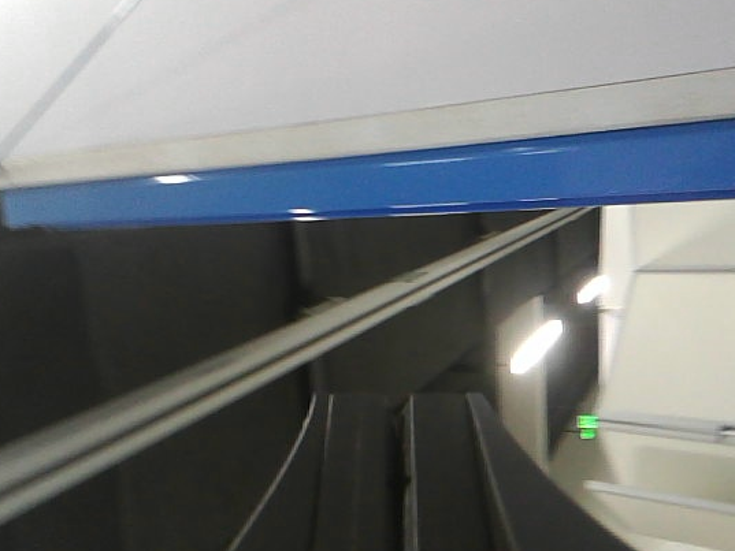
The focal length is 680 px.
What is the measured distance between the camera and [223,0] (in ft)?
2.02

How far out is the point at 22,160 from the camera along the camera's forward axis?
80.2 centimetres

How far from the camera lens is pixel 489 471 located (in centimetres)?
9.1

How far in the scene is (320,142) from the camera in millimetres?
553

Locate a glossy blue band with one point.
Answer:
(505, 178)

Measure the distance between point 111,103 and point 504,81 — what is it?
1.464 ft

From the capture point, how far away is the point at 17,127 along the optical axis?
812mm

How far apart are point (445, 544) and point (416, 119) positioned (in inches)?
17.49

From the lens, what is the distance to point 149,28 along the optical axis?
67.7cm

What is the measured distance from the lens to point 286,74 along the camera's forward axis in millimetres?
574

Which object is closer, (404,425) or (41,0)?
(404,425)

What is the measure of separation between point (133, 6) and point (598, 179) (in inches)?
20.27

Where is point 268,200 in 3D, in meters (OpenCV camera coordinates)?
(-0.084, -0.064, 0.580)

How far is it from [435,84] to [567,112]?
0.10 meters

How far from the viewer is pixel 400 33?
1.655 ft

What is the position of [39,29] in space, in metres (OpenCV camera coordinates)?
(-0.372, -0.280, 0.784)

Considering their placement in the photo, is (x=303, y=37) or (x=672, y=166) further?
(x=303, y=37)

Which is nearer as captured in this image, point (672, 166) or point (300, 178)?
point (672, 166)

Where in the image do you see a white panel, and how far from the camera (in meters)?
(370, 40), 0.522 meters
